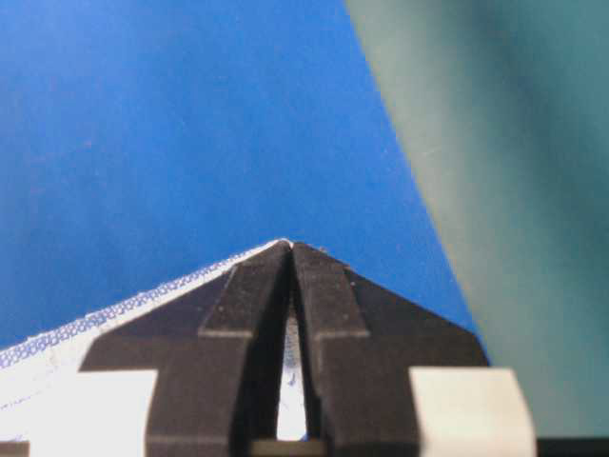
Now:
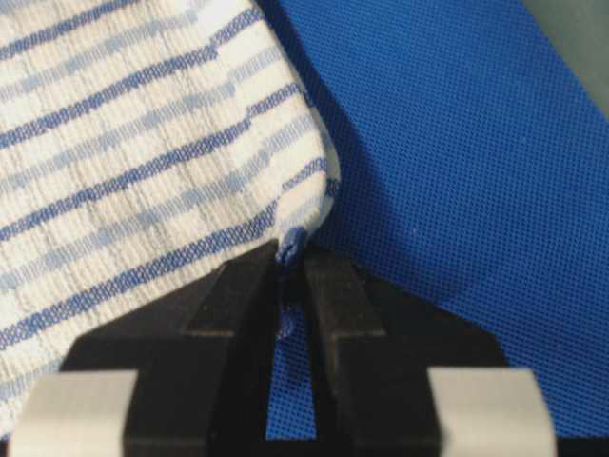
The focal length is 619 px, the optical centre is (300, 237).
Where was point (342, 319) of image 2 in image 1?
on the gripper
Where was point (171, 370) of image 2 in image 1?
on the gripper
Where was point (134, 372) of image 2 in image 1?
on the gripper
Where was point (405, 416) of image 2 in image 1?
on the gripper
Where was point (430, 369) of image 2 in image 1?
on the gripper
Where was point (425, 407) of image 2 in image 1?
on the gripper
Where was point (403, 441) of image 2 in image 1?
on the gripper
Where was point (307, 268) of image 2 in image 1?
on the gripper
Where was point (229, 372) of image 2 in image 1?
on the gripper
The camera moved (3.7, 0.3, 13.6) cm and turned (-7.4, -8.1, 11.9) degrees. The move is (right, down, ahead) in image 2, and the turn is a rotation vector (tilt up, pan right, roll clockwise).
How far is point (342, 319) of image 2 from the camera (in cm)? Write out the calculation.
Same point in image 1: it moves with the camera, so can't triangulate
Depth by eye ≈ 9.5 cm
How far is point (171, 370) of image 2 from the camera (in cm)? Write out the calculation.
Same point in image 1: it moves with the camera, so can't triangulate
Depth by eye ≈ 7.8 cm
